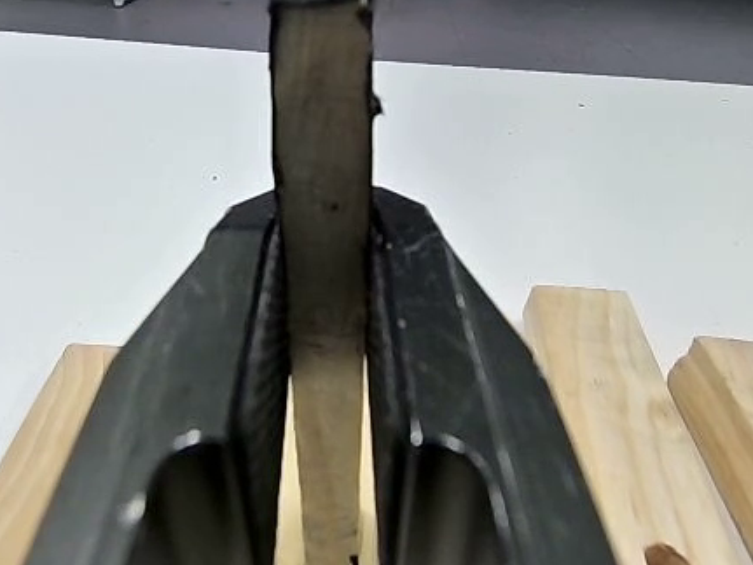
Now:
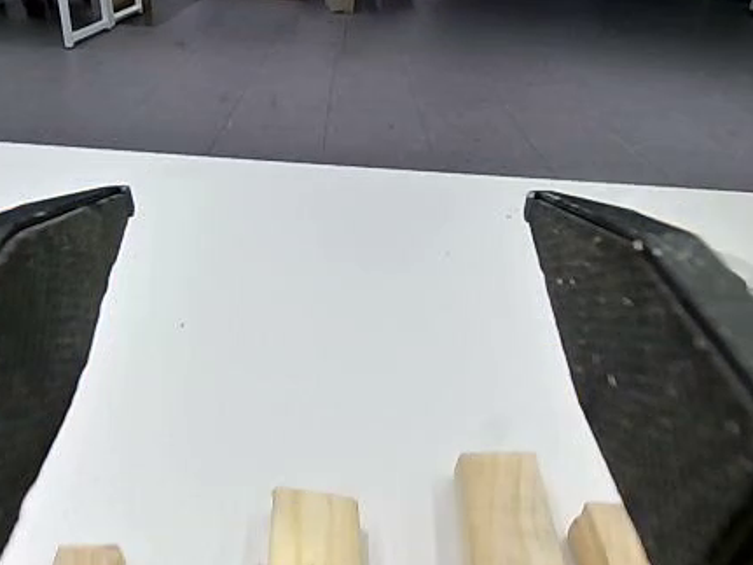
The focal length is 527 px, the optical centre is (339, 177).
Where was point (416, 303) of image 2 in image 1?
[475, 174]
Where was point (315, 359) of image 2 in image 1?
hidden
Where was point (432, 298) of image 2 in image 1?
[493, 170]
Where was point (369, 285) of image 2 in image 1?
[421, 157]
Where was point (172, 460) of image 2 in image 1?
hidden
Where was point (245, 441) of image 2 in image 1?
hidden
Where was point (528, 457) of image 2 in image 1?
[617, 294]
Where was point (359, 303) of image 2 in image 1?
[410, 171]
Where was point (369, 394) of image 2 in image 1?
hidden
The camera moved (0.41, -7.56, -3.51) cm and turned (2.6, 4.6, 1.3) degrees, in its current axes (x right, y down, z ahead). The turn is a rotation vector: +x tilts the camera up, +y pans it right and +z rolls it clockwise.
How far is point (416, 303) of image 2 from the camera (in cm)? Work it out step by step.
In image 1: (475, 174)
Lens distortion: small
Without the rotation = (475, 174) rotated by (-2.6, -4.6, -1.3) degrees = (431, 195)
Parallax in y = 195 - 303 = -108 px
Pixels from centre = 195 - 177 = 18 px
Depth = (focal length · move down - pixels from centre · move ahead) / parallax = (527 · (-7.56) - 18 · (-3.51)) / (-108) = (-3984.12 - (-63.18)) / (-108) = -3920.94 / (-108) = 36.3 cm
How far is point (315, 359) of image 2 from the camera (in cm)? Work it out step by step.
In image 1: hidden, so can't triangulate
Depth ≈ 31.4 cm
